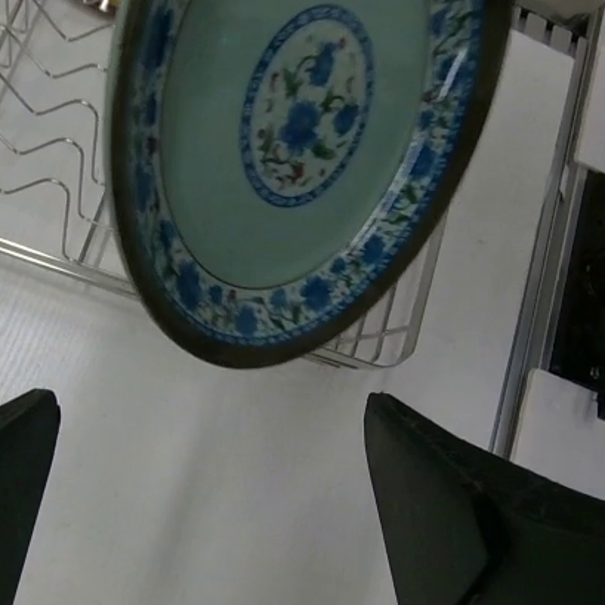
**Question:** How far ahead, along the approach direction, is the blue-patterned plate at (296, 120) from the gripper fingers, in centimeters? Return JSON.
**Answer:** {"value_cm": 7.1}

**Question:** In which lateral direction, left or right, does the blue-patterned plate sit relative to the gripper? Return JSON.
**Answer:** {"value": "right"}

